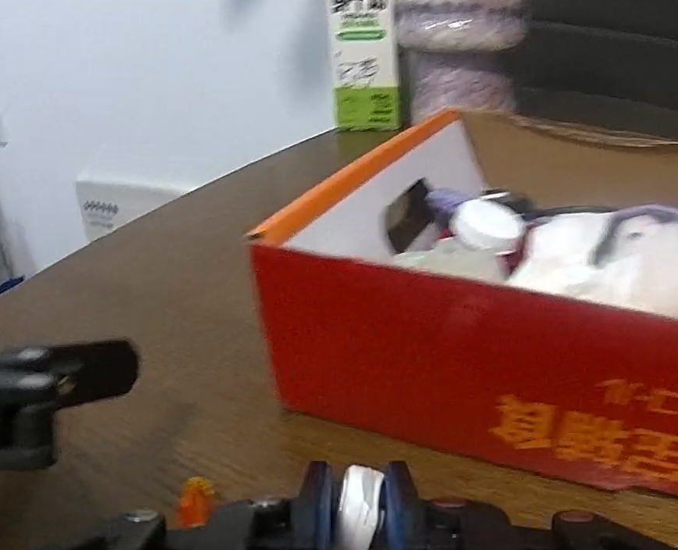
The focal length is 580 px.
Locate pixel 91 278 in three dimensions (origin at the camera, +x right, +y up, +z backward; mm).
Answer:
(-161, 0, -356)

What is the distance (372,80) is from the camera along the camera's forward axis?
605 millimetres

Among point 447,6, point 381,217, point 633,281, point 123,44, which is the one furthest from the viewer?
point 123,44

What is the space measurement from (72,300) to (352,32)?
0.417 metres

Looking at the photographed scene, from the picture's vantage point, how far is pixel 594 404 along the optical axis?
15.2cm

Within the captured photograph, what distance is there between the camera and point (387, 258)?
0.257m

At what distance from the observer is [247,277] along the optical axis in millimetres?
330

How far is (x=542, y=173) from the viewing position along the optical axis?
0.353 meters

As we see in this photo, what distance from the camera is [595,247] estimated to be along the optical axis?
0.220 metres

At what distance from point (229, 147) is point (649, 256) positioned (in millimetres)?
785

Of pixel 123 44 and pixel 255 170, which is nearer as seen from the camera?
pixel 255 170

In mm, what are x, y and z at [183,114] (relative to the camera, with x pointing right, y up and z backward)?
(-260, 274, -931)

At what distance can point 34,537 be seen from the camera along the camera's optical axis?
17.1 centimetres

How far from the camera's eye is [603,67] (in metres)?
0.450

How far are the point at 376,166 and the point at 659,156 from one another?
0.184 metres

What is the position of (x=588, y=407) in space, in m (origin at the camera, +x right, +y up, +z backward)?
(0.072, -0.037, -0.153)

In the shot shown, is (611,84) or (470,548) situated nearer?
(470,548)

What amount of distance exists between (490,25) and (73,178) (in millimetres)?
1022

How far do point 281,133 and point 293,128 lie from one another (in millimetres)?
24

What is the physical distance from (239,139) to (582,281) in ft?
2.460

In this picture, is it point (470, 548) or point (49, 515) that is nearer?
point (470, 548)

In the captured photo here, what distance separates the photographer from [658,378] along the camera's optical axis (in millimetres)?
138

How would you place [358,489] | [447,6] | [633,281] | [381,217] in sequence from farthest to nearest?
[447,6], [381,217], [633,281], [358,489]
